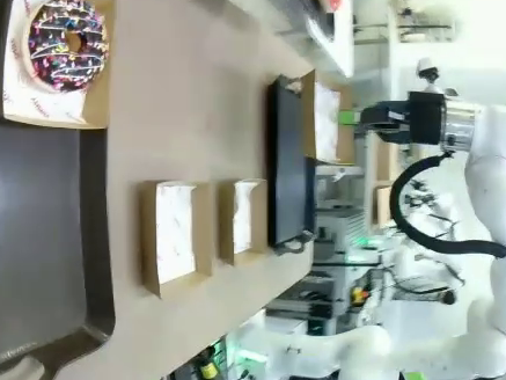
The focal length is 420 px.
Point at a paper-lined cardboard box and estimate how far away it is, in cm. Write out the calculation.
Location: (176, 207)
Edges: (177, 182), (177, 293)
Apparent size = 293 - 182 = 111 px
Real size ~ 15.4 cm
Depth = focal length * real size / apparent size = 420 * 15.4 / 111 = 58.3 cm
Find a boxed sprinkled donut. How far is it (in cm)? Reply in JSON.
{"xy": [56, 53], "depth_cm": 29.5}
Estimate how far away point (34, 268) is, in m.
0.339
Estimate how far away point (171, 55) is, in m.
0.516
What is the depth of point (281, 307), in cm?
278.2
